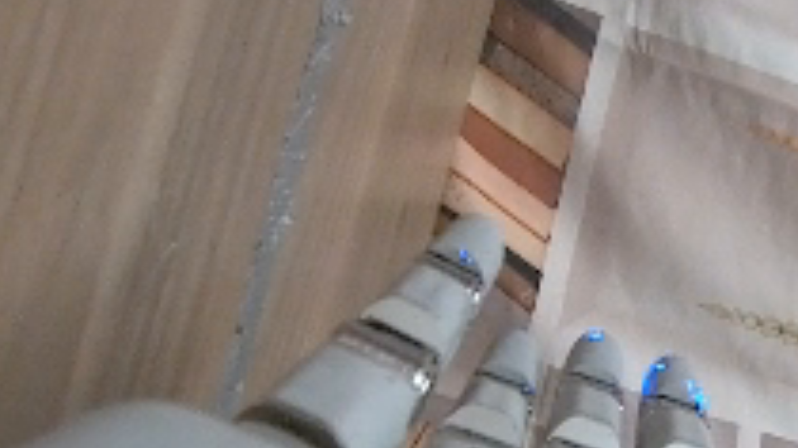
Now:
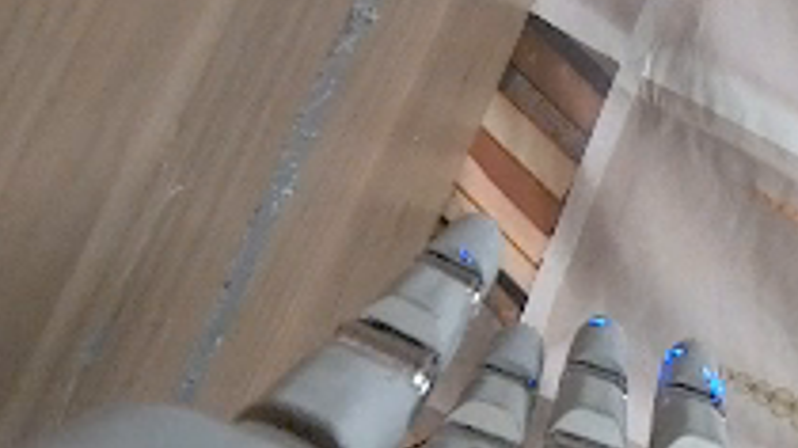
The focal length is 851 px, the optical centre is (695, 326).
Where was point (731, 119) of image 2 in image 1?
[725, 56]
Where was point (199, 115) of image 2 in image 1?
[180, 165]
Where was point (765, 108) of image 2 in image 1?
[759, 39]
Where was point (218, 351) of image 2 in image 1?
[240, 397]
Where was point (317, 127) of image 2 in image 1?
[304, 146]
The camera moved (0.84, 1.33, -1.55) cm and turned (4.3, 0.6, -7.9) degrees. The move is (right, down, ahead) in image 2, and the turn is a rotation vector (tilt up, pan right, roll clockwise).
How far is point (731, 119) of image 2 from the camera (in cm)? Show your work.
In image 1: (725, 56)
Lens distortion: small, but non-square pixels can throw off triangulation
Estimated depth ≈ 57.0 cm
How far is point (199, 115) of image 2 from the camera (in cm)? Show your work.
In image 1: (180, 165)
Lens distortion: small, but non-square pixels can throw off triangulation
Estimated depth ≈ 21.9 cm
